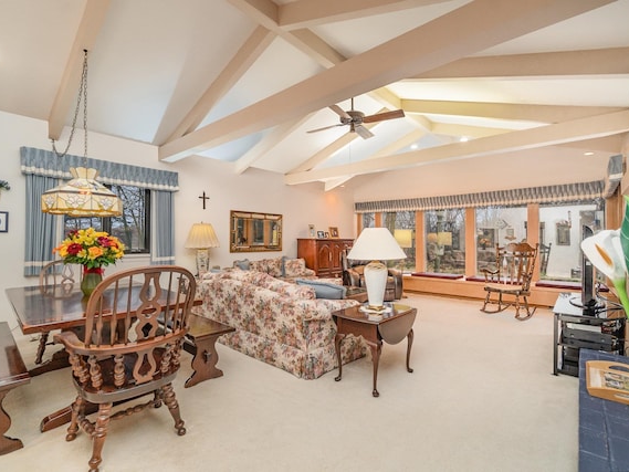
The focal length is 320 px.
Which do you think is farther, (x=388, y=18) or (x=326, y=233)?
(x=326, y=233)

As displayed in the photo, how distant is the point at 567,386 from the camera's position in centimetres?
263

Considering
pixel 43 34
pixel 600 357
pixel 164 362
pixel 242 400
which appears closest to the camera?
pixel 600 357

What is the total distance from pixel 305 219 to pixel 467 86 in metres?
4.70

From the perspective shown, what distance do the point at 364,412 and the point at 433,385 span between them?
78cm

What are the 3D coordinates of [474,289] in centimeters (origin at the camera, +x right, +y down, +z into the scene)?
(323, 107, 640)

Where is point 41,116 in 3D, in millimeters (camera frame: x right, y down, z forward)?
(-3426, -1502, 4213)

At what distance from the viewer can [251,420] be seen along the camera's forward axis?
2221mm

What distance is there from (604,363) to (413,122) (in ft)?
16.0

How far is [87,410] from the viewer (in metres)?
2.27

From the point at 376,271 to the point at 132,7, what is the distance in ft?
10.5

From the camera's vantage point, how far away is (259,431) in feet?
6.87

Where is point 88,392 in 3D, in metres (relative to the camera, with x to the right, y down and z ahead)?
(-1.20, 0.84, 1.78)

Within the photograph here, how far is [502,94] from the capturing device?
150 inches

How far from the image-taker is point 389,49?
2.40m

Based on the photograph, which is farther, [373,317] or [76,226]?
[76,226]

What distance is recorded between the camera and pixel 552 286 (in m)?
5.65

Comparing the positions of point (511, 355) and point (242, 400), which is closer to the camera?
point (242, 400)

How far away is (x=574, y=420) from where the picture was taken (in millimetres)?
2122

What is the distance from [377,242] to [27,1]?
347cm

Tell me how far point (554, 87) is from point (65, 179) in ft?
19.6

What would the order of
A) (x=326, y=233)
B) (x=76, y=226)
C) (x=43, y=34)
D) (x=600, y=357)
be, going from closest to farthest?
(x=600, y=357)
(x=43, y=34)
(x=76, y=226)
(x=326, y=233)

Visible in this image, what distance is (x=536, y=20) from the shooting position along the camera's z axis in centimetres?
181
